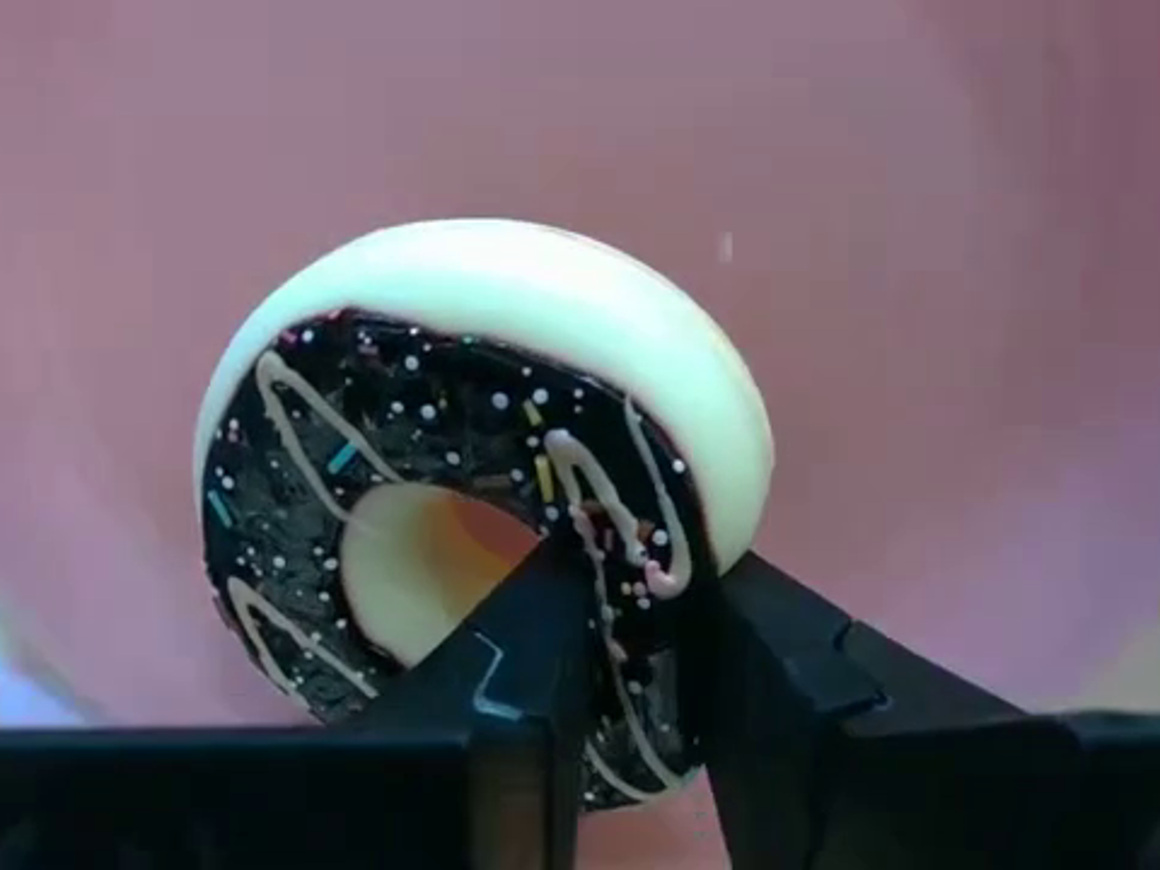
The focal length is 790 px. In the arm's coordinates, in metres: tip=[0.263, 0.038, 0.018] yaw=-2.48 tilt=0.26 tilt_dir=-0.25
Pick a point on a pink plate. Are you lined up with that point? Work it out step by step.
Pink plate: pixel (1013, 291)
Spot straight below the gripper: (653, 569)
Error right in the picture ≈ 0.057 m
Error up in the picture ≈ 0.039 m
Picture right, in the arm's axes = (cos(yaw), sin(yaw)) = (cos(-2.48), sin(-2.48)) = (-0.789, -0.614)
Picture up, in the arm's axes = (-sin(yaw), cos(yaw)) = (0.614, -0.789)
Move = error right * picture right + error up * picture up = 0.057 * (-0.789, -0.614) + 0.039 * (0.614, -0.789) = (-0.021, -0.066) m
Target = tip + move = (0.263, 0.038) + (-0.021, -0.066) = (0.242, -0.028) m
Distance to move = sqrt((-0.021)^2 + (-0.066)^2) = 0.069 m
Lined up (within 0.02 m)? 0.069 >= 0.02, so no
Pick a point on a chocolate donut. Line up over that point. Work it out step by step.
Chocolate donut: pixel (494, 472)
Spot straight below the gripper: (653, 569)
Error right in the picture ≈ -0.017 m
Error up in the picture ≈ 0.017 m
Picture right, in the arm's axes = (cos(yaw), sin(yaw)) = (cos(-2.48), sin(-2.48)) = (-0.789, -0.614)
Picture up, in the arm's axes = (-sin(yaw), cos(yaw)) = (0.614, -0.789)
Move = error right * picture right + error up * picture up = -0.017 * (-0.789, -0.614) + 0.017 * (0.614, -0.789) = (0.024, -0.003) m
Target = tip + move = (0.263, 0.038) + (0.024, -0.003) = (0.287, 0.035) m
Distance to move = sqrt(0.024^2 + (-0.003)^2) = 0.024 m
Lined up to begin with (within 0.02 m)? 0.024 >= 0.02, so no
